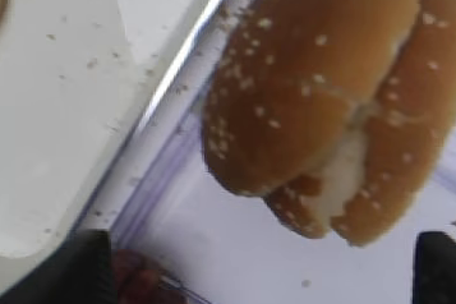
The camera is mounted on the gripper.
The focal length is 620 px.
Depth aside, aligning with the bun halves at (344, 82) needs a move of 0.7 inches right and 1.1 inches up.
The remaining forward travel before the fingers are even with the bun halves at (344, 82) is 1.5 inches.
